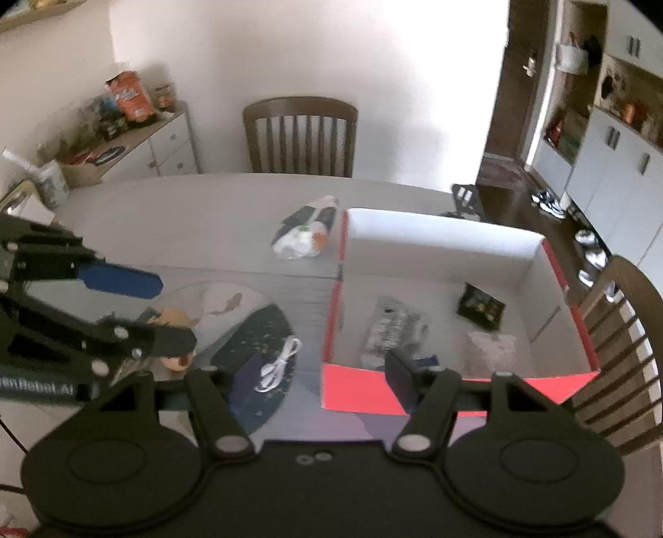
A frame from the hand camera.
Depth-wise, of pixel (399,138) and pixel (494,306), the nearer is pixel (494,306).
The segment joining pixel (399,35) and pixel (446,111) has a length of 14 in.
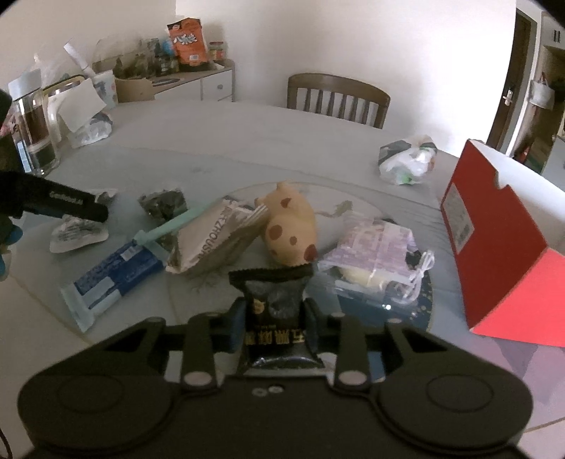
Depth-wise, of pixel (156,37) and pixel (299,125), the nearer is pixel (299,125).
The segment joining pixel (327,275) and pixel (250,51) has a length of 48 in.
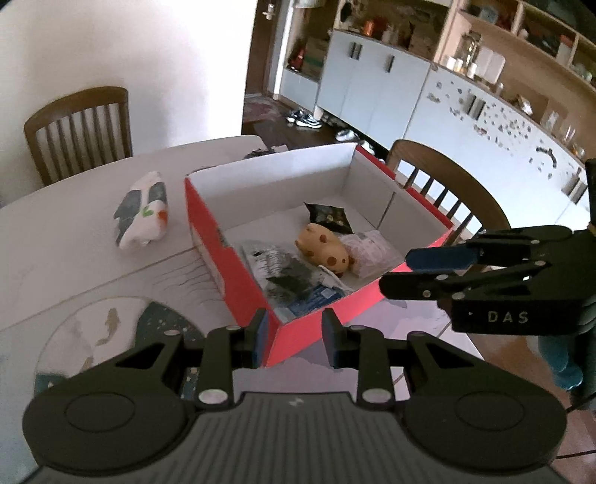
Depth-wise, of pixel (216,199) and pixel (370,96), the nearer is pixel (216,199).
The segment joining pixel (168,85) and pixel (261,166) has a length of 37 in.
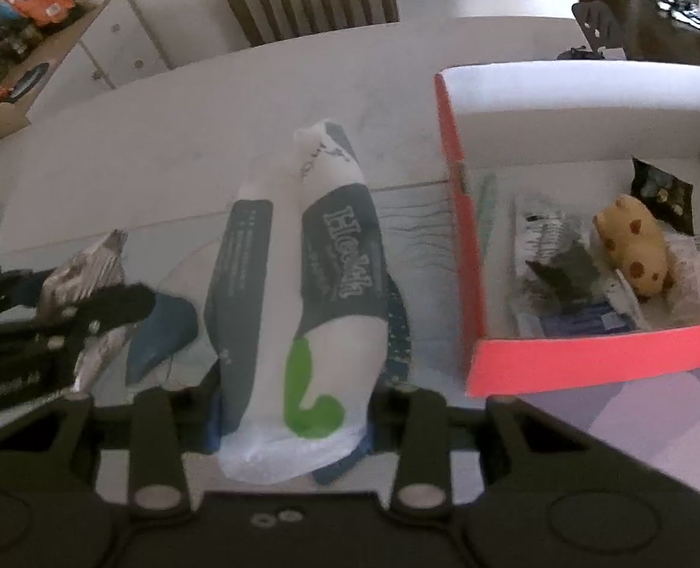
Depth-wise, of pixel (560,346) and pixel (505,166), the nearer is pixel (560,346).
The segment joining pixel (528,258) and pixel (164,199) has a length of 15 in.
